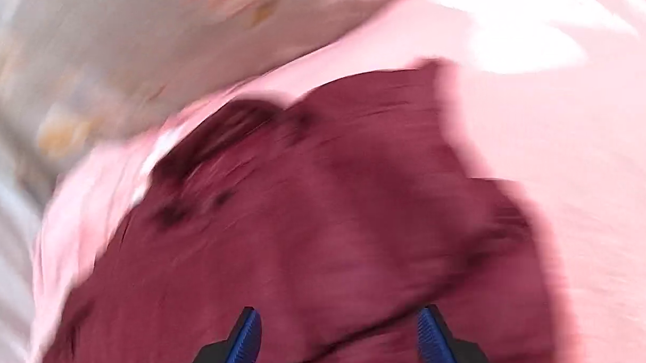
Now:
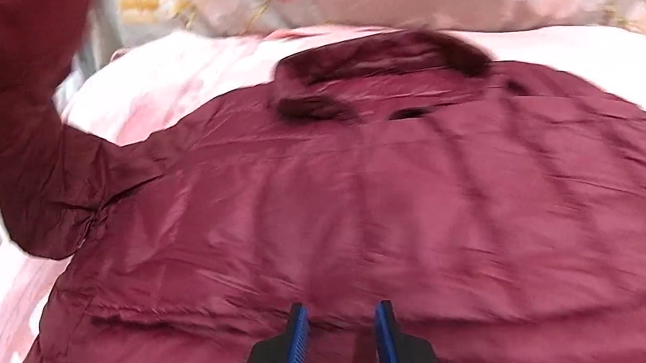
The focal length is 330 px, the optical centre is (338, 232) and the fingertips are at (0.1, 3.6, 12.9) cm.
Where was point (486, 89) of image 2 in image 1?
[274, 143]
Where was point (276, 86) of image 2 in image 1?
[150, 199]
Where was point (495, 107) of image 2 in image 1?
[284, 156]
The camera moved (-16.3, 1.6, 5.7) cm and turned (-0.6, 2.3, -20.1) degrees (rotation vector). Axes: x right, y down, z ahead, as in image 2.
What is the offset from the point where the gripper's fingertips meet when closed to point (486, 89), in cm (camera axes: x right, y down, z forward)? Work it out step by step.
Match in image 1: (274, 143)
Lens distortion: too large to triangulate
Estimated depth ≈ 23.5 cm
Right of the camera ≈ 12.2 cm
Down from the camera ≈ -11.9 cm
From the fingertips = (right, down, depth) - fingertips = (12.2, -11.9, 23.5) - (0.1, 3.6, 12.9) = (12.1, -15.5, 10.6) cm
Between the fingers? no
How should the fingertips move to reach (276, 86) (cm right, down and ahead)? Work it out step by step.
Match in image 1: (150, 199)
Lens distortion: too large to triangulate
Estimated depth ≈ 30.0 cm
Right of the camera ≈ -6.2 cm
Down from the camera ≈ -14.4 cm
From the fingertips = (right, down, depth) - fingertips = (-6.2, -14.4, 30.0) - (0.1, 3.6, 12.9) = (-6.3, -18.0, 17.1) cm
Between the fingers? no
